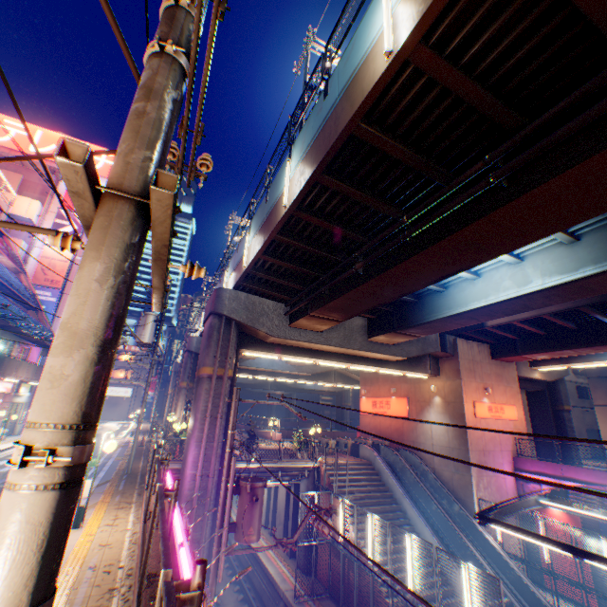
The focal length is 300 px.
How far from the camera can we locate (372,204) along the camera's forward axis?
8.98 meters

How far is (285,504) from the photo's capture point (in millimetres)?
22516

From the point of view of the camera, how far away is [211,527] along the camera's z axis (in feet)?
46.8

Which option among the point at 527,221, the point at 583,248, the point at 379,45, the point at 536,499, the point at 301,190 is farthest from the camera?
the point at 536,499

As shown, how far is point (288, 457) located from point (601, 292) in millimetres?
17785

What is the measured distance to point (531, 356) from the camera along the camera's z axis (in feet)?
70.1

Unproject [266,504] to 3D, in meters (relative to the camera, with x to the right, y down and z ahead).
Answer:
(-3.08, 16.95, 25.64)

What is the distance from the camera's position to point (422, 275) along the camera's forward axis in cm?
1023

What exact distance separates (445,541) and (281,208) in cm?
2051

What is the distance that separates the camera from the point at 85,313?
1.10 metres

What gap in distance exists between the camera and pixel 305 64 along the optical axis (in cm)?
1352

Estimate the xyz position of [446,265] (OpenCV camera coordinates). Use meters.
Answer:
(4.44, -1.19, 9.44)

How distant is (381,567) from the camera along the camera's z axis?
3.36m

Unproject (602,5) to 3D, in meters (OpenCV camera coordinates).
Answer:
(4.38, -4.37, 4.45)

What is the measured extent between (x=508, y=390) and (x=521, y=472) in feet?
18.5

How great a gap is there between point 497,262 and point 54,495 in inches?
569

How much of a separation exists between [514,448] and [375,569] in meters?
14.4

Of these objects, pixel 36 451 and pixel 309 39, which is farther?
pixel 309 39

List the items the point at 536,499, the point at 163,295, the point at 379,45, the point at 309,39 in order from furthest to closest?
1. the point at 309,39
2. the point at 536,499
3. the point at 379,45
4. the point at 163,295

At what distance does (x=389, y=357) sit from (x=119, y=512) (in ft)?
52.7

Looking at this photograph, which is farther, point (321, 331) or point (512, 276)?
point (321, 331)

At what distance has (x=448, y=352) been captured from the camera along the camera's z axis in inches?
871

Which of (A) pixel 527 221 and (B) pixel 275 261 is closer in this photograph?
(A) pixel 527 221
